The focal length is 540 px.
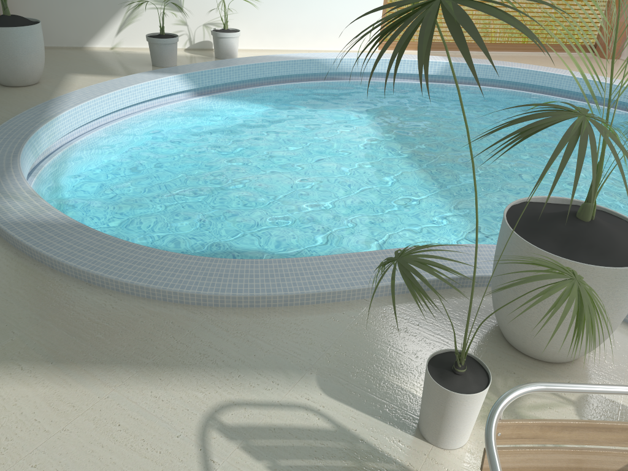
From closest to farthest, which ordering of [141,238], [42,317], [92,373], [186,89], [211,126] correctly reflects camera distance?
1. [92,373]
2. [42,317]
3. [141,238]
4. [211,126]
5. [186,89]

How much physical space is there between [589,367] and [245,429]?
167 cm

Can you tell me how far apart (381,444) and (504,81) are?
23.9 feet

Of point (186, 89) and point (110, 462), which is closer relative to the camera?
point (110, 462)

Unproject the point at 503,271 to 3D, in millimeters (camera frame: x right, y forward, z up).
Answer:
(879, 2518, -169)

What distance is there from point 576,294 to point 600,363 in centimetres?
117

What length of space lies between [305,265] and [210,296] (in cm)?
58

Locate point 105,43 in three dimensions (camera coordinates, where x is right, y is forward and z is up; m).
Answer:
(-2.98, 7.77, 2.75)

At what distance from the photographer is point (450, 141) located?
6.03 meters

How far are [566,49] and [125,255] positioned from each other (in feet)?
7.92

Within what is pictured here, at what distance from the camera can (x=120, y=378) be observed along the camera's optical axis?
2388 mm

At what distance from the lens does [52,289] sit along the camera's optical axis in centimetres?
290

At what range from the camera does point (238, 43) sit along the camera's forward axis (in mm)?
8176

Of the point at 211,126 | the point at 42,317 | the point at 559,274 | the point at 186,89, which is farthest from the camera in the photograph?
the point at 186,89

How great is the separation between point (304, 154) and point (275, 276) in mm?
2671

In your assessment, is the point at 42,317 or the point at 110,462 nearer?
the point at 110,462

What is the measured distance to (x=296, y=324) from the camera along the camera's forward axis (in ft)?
9.10

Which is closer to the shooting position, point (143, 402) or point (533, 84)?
point (143, 402)

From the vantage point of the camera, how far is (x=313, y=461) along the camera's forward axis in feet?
6.82

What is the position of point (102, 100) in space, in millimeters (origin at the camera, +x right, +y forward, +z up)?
(-2197, 5656, 1400)

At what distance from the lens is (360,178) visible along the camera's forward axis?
16.5 feet

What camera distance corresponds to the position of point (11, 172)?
155 inches

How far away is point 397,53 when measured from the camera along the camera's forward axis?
1.30 meters
